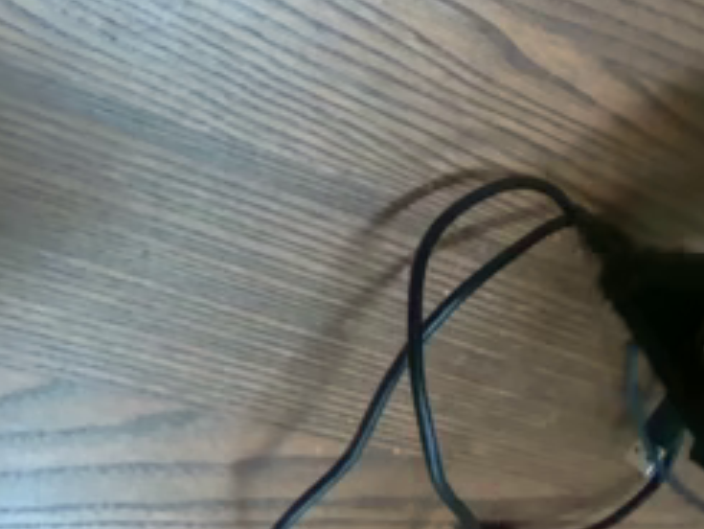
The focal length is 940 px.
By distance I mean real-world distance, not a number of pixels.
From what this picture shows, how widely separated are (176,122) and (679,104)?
0.190 metres

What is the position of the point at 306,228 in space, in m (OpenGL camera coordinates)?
(-0.016, 0.012, -0.315)

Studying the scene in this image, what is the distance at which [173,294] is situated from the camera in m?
0.304

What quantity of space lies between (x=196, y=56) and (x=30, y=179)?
62mm

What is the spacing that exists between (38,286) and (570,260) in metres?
0.194

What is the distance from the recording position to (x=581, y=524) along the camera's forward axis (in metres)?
0.404

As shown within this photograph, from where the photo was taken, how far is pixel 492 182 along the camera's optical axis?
33.6cm

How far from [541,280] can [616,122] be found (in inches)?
2.51

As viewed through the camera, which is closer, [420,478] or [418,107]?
[418,107]

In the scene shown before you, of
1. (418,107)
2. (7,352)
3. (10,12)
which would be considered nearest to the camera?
(10,12)

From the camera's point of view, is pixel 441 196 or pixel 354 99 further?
pixel 441 196

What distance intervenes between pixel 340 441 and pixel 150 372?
7.8cm

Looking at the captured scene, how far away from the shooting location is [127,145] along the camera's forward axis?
0.934ft

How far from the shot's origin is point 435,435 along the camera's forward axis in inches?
14.06

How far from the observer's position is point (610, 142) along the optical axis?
35.0 cm

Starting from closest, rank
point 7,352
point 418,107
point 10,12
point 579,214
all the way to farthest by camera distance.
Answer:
1. point 10,12
2. point 7,352
3. point 418,107
4. point 579,214

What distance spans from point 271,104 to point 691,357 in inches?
6.38

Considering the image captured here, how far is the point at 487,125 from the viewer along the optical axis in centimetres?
32.9

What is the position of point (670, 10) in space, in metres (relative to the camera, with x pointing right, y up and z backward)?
(0.114, 0.091, -0.343)

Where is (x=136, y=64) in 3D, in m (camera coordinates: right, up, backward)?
(-0.064, 0.059, -0.279)

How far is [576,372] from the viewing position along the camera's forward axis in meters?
0.377

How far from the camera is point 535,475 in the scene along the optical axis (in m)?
0.385

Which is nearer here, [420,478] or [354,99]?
[354,99]
